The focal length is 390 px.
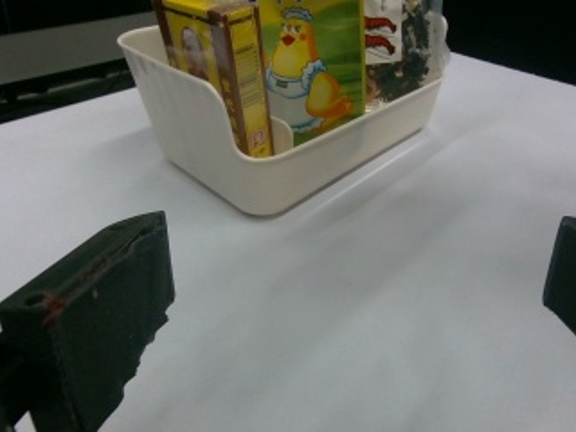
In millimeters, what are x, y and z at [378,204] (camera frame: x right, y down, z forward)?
(64, -8, 270)

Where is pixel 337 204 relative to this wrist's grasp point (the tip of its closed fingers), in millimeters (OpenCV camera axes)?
(15, -16, 159)

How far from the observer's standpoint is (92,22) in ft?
4.926

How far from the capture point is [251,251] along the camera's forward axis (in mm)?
239

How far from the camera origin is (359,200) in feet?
0.901

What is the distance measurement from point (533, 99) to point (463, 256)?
285 millimetres

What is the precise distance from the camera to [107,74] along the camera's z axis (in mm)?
1940

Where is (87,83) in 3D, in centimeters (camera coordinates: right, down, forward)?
(-92.9, -61.7, 190.0)

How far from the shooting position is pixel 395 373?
175mm

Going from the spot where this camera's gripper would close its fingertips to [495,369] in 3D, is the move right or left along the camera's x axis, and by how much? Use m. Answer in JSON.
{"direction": "right", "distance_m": 0.077}

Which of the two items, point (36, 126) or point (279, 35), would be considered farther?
point (36, 126)

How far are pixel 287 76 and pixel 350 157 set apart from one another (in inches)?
2.90

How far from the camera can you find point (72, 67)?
5.041ft

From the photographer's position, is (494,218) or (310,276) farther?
(494,218)

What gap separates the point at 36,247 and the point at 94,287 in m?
0.219

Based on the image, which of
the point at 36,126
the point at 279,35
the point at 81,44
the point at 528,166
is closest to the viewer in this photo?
the point at 279,35

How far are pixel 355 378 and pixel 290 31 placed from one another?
7.87 inches

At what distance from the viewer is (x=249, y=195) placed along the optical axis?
0.804 ft

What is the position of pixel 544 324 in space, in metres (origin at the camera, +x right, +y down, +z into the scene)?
(0.133, 0.057, 0.190)

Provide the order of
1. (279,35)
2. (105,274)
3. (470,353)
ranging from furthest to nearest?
1. (279,35)
2. (470,353)
3. (105,274)

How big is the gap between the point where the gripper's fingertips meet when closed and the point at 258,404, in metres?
0.097

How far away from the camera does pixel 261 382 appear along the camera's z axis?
175 mm

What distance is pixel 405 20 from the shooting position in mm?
292

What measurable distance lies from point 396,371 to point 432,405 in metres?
0.021

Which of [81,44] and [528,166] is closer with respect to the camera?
[528,166]

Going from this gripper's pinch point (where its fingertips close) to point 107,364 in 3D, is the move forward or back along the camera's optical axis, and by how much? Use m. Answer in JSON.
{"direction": "back", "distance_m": 0.045}

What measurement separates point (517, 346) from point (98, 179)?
295mm
